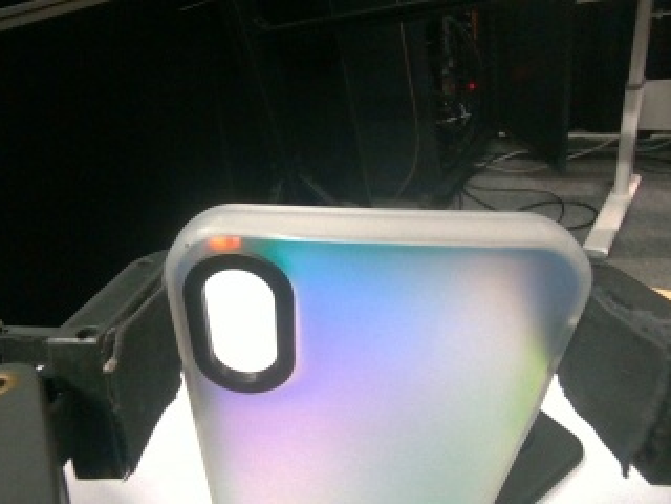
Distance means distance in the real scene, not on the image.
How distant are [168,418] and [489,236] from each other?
40.4cm

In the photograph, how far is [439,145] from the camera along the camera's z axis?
1.688 meters

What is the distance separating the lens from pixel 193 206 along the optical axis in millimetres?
1431

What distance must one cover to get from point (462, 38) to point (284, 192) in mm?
990

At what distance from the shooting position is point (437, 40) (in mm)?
1814

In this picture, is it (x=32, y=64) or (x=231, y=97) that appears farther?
(x=231, y=97)

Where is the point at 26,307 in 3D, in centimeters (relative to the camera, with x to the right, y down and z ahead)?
(-72.4, 13.0, 103.2)

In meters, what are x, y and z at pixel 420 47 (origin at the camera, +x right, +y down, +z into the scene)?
(0.264, -0.641, 1.433)

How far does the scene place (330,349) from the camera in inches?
2.95

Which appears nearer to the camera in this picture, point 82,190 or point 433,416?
point 433,416

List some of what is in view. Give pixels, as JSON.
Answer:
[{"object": "clear phone case", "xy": [378, 355]}]

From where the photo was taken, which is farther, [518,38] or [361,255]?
[518,38]

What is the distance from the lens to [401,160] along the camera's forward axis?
5.345ft

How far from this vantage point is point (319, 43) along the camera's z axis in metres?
1.372

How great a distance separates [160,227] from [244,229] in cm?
136.7

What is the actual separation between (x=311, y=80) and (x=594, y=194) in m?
1.087

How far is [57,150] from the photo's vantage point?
103.9 centimetres

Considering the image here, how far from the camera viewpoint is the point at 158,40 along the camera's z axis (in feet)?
4.011
